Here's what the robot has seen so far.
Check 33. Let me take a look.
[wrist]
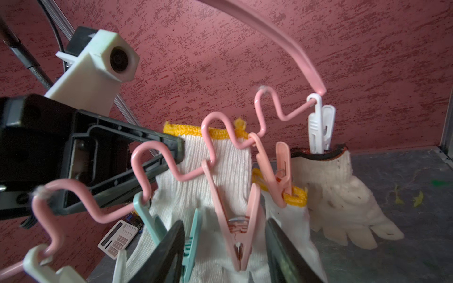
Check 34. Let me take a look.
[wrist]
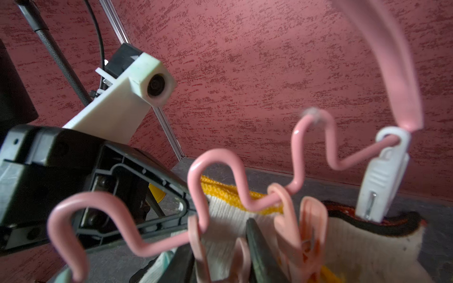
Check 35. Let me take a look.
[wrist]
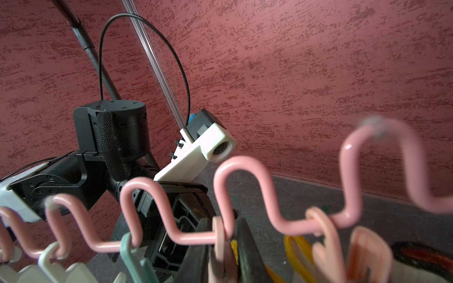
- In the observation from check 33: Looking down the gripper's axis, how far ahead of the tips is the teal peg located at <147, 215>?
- The teal peg located at <147, 215>: 0.5 cm.
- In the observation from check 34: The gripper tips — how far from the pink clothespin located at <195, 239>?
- roughly 2.5 cm
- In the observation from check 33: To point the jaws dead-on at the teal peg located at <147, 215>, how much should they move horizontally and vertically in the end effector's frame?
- Needs 4.8 cm left and 0.4 cm up to point at the teal peg located at <147, 215>.
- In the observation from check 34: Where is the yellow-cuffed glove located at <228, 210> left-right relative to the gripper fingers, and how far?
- Maybe 0.2 cm right.
